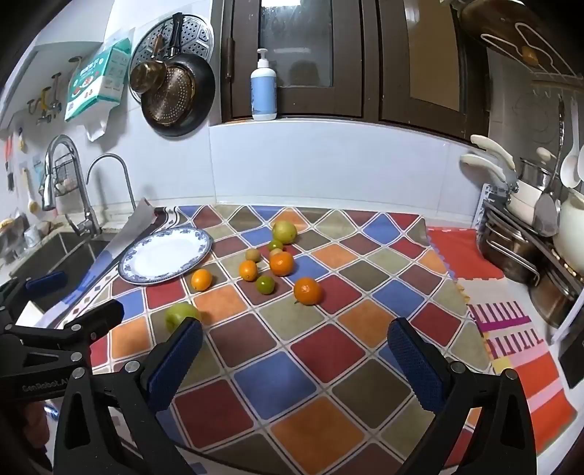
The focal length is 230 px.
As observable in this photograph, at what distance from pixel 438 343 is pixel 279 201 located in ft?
1.50

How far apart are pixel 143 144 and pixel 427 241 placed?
0.80m

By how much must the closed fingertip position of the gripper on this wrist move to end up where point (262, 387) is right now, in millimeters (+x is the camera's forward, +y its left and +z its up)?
(82, 37, -111)

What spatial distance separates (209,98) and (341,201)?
407mm

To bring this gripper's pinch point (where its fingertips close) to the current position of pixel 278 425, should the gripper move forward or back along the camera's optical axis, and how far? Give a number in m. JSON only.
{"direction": "forward", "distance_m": 0.043}

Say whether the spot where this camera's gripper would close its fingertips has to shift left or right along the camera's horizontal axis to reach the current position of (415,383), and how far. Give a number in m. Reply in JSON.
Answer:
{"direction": "right", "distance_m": 0.048}

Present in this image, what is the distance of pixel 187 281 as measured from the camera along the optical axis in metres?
0.36

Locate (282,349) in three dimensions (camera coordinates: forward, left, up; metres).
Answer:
(0.255, 0.015, -0.119)

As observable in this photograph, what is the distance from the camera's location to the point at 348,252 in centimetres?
43.7

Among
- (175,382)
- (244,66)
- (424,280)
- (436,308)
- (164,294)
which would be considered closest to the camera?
(175,382)

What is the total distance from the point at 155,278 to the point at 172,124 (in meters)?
0.37

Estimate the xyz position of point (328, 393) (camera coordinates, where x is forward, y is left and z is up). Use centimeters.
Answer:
(20.4, -3.6, -15.1)

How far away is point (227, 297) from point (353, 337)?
19.5 cm

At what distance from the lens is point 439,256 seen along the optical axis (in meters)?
0.42

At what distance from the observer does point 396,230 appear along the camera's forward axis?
49.3 cm

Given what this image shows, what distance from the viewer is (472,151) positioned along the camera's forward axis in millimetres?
400

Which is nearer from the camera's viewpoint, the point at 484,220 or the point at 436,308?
the point at 436,308

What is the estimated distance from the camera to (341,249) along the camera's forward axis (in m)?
0.45

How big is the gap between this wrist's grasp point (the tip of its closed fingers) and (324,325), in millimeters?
174

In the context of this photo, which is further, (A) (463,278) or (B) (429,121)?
(B) (429,121)

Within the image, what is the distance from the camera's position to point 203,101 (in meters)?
0.40

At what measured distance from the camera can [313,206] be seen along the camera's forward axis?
53.3cm

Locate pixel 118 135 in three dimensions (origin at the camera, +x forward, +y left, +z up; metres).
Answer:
(0.465, 0.550, 0.361)

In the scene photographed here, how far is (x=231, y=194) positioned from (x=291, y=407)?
0.50 meters

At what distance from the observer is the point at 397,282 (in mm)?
357

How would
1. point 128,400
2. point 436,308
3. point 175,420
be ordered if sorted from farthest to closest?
point 436,308, point 175,420, point 128,400

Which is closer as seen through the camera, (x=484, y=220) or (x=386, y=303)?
(x=386, y=303)
